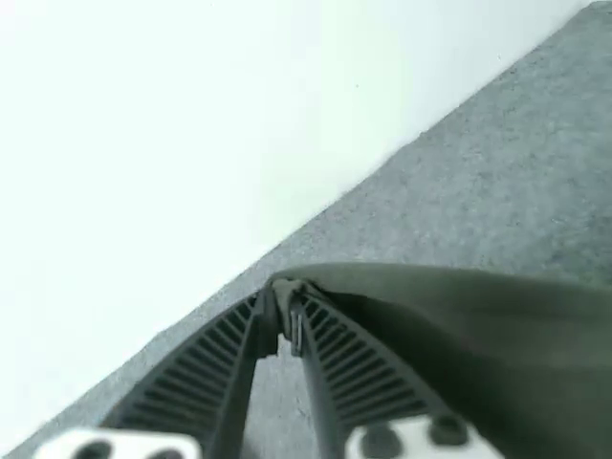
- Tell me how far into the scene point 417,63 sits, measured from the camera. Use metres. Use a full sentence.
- The picture puts point 417,63 at a depth of 0.570 m.
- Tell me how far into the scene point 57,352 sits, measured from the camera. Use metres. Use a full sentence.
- The picture puts point 57,352 at a depth of 0.520 m.
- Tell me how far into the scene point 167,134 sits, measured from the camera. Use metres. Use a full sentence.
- The picture puts point 167,134 at a depth of 0.462 m.
